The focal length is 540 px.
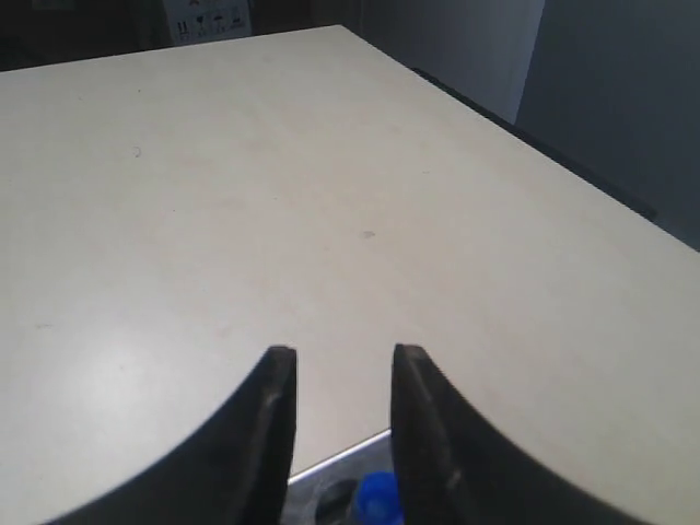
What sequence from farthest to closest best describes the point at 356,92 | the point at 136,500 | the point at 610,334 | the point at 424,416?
the point at 356,92 → the point at 610,334 → the point at 424,416 → the point at 136,500

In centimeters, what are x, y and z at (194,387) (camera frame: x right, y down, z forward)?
(-8.0, 7.6, 28.0)

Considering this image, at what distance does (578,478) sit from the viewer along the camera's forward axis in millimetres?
250

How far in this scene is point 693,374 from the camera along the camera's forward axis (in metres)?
0.30

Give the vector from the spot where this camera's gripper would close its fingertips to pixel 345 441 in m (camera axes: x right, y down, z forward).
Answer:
(-0.001, 0.064, 0.139)

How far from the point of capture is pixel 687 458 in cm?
26.0

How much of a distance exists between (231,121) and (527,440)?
1.242 ft

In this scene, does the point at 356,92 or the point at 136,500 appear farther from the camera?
the point at 356,92

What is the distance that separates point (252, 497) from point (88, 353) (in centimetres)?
26.5

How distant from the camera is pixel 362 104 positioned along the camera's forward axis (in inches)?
21.66

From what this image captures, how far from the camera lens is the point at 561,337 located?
1.037 ft

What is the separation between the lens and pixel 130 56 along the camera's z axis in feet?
2.05

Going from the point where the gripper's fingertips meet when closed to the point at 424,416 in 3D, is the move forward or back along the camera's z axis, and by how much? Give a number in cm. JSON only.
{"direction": "back", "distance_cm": 3.3}

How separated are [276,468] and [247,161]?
38.7cm

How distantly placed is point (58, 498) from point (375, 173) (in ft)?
1.02

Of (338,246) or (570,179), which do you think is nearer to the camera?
(338,246)

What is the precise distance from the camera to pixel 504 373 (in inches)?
11.59

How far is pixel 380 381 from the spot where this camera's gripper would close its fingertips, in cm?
17.3

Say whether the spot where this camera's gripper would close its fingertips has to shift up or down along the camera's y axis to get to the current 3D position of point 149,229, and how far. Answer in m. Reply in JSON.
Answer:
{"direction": "up", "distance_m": 0.040}

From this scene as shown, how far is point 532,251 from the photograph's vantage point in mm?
376

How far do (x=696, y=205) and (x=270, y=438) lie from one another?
76.8cm

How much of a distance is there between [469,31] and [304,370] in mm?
898

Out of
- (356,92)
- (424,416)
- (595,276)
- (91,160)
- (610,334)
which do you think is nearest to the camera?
(424,416)

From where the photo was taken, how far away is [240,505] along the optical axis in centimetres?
6.2

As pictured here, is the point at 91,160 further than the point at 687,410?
Yes

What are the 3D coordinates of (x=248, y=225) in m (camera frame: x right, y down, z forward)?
(-0.072, -0.010, 0.387)

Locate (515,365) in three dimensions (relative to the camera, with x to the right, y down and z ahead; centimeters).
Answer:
(9.2, 6.9, 29.9)
